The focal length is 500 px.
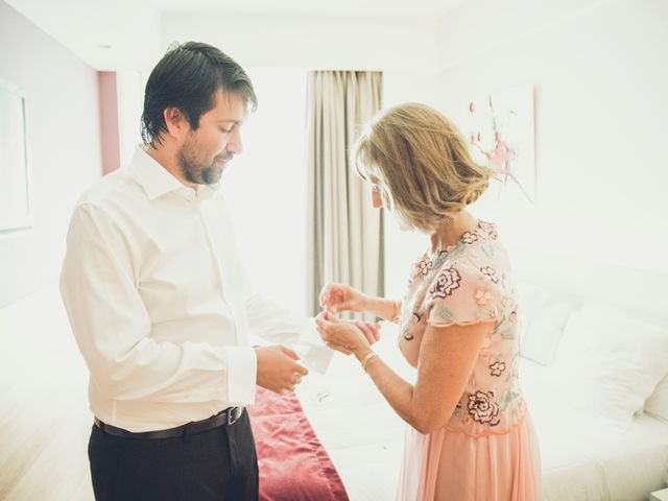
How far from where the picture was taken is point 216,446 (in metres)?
1.21

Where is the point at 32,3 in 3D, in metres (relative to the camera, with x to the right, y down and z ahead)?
(-1.52, -1.24, 2.53)

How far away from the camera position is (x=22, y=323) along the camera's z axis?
2.47 metres

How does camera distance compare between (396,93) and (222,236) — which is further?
(396,93)

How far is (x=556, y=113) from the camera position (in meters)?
2.97

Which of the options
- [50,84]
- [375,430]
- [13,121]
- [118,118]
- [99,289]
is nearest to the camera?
[99,289]

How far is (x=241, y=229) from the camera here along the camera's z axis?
4.57 meters

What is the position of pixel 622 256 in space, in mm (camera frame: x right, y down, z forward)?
(1489, 30, 2588)

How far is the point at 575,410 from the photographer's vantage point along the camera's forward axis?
222cm

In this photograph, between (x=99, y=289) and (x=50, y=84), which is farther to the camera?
(x=50, y=84)

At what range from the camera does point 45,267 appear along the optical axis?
9.93 ft

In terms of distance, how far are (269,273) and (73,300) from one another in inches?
143

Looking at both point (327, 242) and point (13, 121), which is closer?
point (13, 121)

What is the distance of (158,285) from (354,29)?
3.56 meters

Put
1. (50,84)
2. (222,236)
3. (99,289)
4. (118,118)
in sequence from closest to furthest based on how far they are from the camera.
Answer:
(99,289) → (222,236) → (50,84) → (118,118)

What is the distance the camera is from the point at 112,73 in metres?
4.15

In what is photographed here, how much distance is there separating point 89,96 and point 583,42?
3.45 metres

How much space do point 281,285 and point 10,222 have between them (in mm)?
2468

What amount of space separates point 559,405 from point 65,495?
7.35 ft

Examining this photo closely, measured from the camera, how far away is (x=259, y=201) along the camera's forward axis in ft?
15.1

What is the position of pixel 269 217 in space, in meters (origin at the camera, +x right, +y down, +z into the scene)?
(-0.59, -0.30, 4.62)

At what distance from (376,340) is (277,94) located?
3.49 metres

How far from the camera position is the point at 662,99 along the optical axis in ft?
7.61
